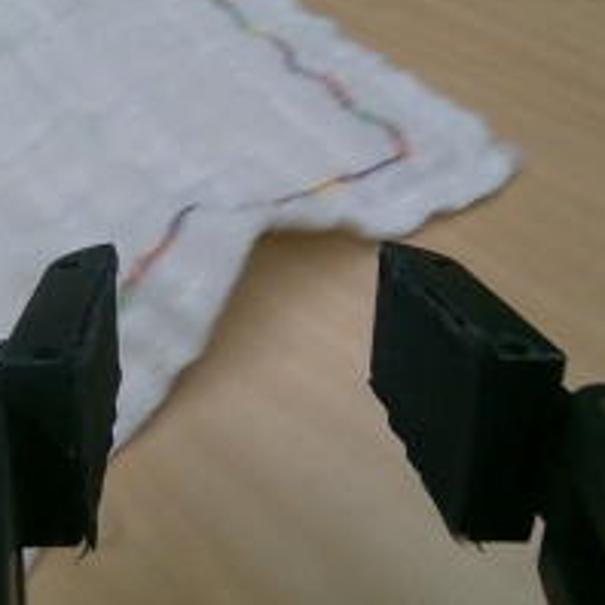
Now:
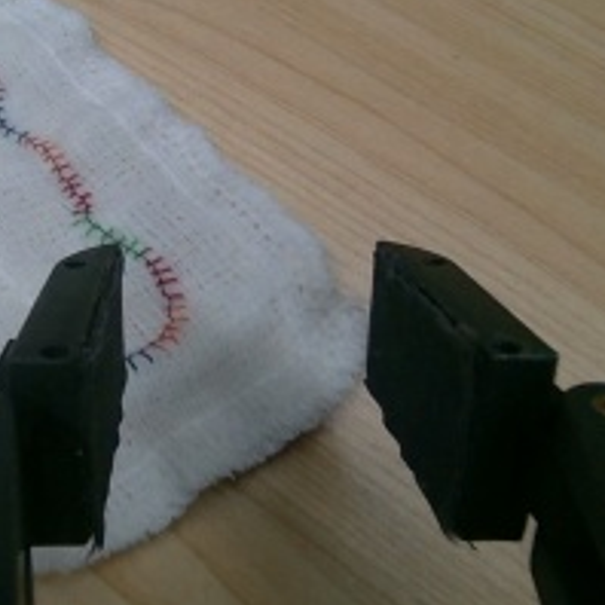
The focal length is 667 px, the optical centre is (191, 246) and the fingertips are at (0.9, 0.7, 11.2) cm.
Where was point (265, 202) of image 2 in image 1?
[451, 104]
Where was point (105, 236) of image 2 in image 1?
[361, 115]
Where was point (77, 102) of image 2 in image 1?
[337, 58]
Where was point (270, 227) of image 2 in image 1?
[455, 113]
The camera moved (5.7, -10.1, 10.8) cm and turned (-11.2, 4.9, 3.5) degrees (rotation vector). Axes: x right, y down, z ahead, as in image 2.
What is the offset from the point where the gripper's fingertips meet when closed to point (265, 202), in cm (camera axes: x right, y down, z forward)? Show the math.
Match in image 1: (451, 104)
Lens distortion: small
Corrected for the turn = (451, 104) rotated by (11.2, -4.9, -3.5) degrees = (388, -48)
Disparity in y = -48 - 202 = -250 px
Pixels from centre = -48 - 246 = -294 px
Depth = (focal length * move down - pixels from centre * move ahead) / disparity = (667 * (-10.1) - (-294) * 10.8) / (-250) = (-6736.7 - (-3175.2)) / (-250) = -3561.5 / (-250) = 14.2 cm
Right of the camera = (x - centre x) * depth / focal length = (265 - 191) * 14.2 / 667 = 1.6 cm
Down from the camera = (y - centre y) * depth / focal length = (202 - 246) * 14.2 / 667 = -0.9 cm
From the fingertips = (right, down, depth) - fingertips = (1.6, -0.9, 14.2) - (0.9, 0.7, 11.2) = (0.7, -1.6, 3.0) cm
Between the fingers? no
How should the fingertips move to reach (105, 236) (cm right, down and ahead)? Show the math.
Match in image 1: (361, 115)
Lens distortion: small
Corrected for the turn = (361, 115) rotated by (11.2, -4.9, -3.5) degrees = (297, -33)
Disparity in y = -33 - 236 = -269 px
Pixels from centre = -33 - 246 = -279 px
Depth = (focal length * move down - pixels from centre * move ahead) / disparity = (667 * (-10.1) - (-279) * 10.8) / (-269) = (-6736.7 - (-3013.2)) / (-269) = -3723.5 / (-269) = 13.8 cm
Right of the camera = (x - centre x) * depth / focal length = (105 - 191) * 13.8 / 667 = -1.8 cm
Down from the camera = (y - centre y) * depth / focal length = (236 - 246) * 13.8 / 667 = -0.2 cm
From the fingertips = (right, down, depth) - fingertips = (-1.8, -0.2, 13.8) - (0.9, 0.7, 11.2) = (-2.7, -0.9, 2.6) cm
Between the fingers? no
